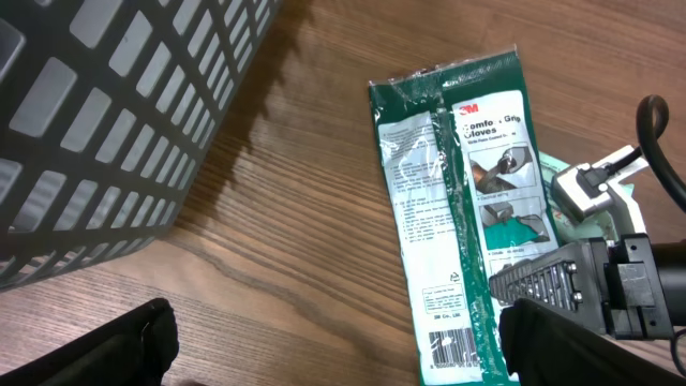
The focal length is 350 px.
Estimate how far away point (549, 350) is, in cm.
7.9
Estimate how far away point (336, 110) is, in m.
0.338
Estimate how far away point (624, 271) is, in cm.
21.5
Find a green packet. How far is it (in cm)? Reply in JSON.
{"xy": [453, 128], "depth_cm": 33.1}
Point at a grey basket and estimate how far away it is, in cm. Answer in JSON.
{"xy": [122, 69], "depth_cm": 14.9}
